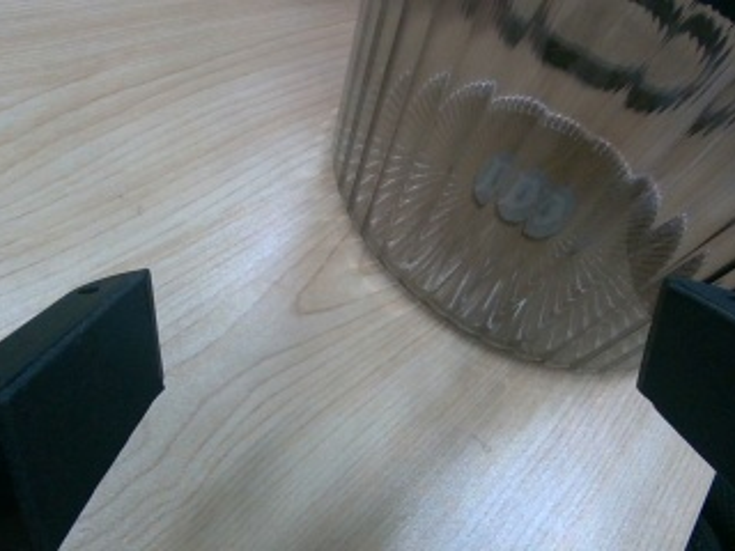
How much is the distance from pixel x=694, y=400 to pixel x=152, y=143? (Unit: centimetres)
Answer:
Approximately 18.0 cm
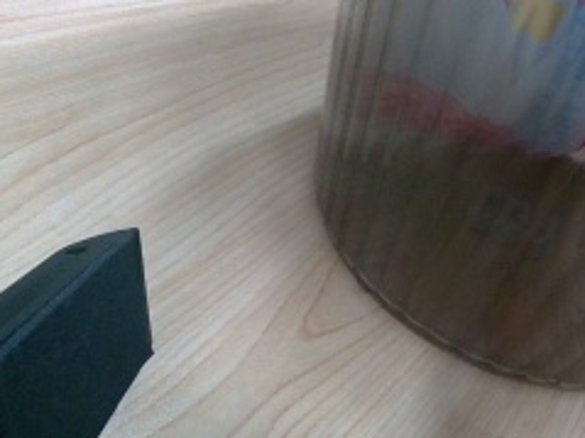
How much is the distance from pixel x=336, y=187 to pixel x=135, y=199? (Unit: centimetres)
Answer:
Approximately 7.2 cm
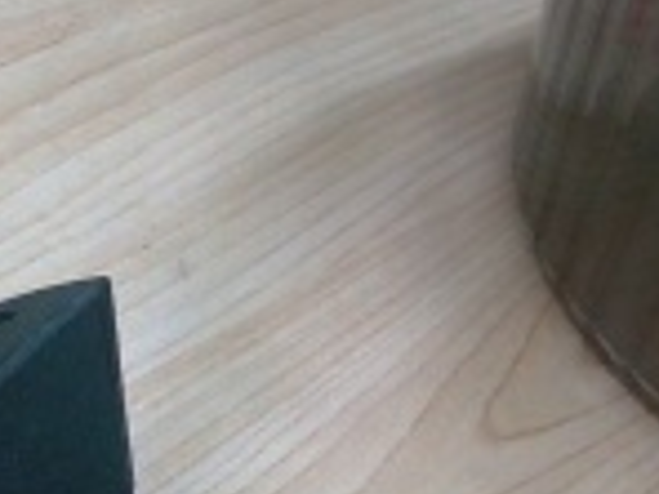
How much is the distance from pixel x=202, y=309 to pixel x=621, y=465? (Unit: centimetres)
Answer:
Approximately 7.8 cm
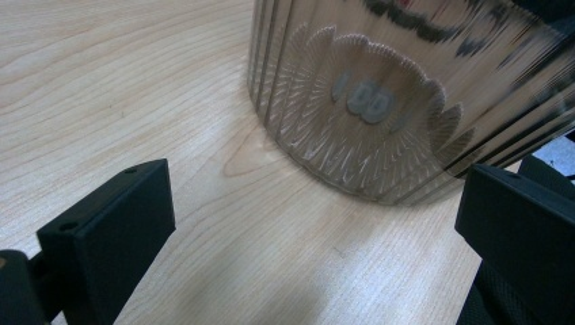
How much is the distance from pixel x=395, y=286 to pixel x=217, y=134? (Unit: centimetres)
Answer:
Approximately 11.9 cm
